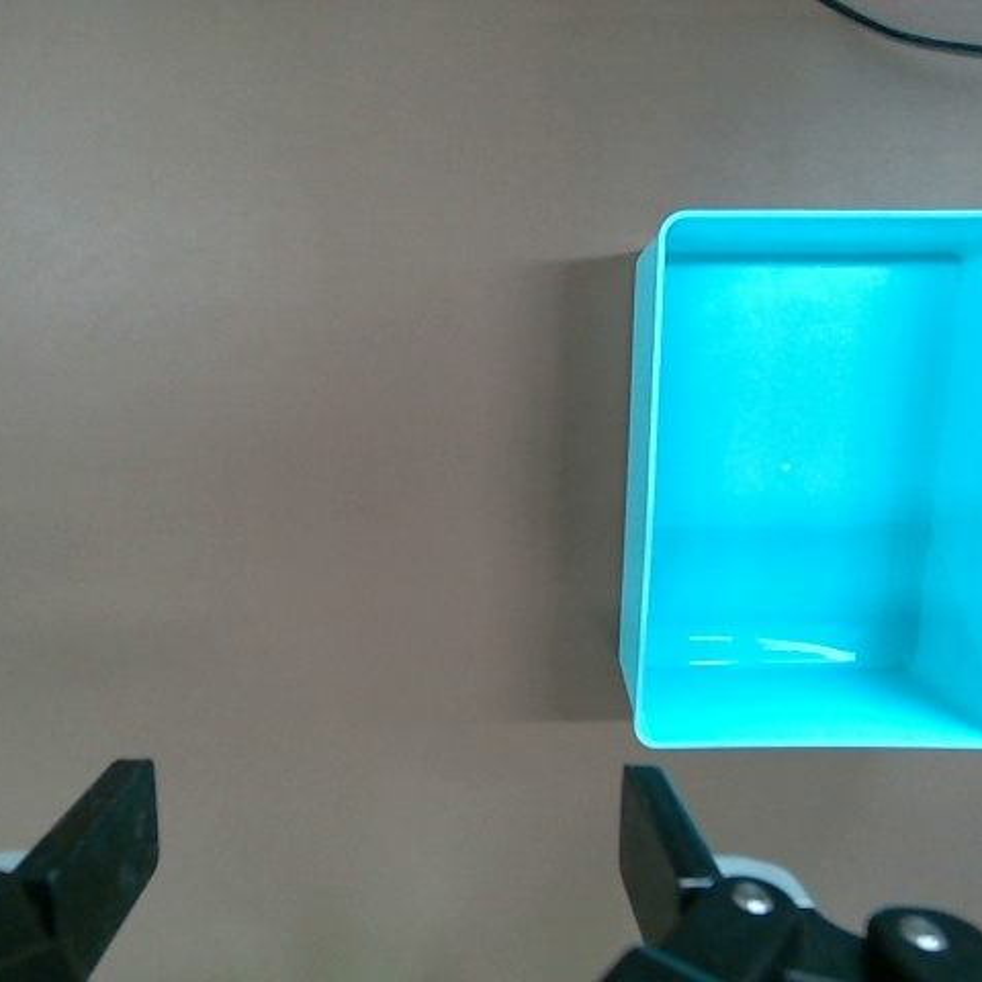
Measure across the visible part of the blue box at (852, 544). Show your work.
Real span ≈ 31.9 cm
Edges: (844, 745), (866, 213)
Apparent span = √((866 − 844)² + (745 − 213)²) = 532 px
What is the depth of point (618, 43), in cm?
50.8
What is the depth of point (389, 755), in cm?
60.5
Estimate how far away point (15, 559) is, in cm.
57.9
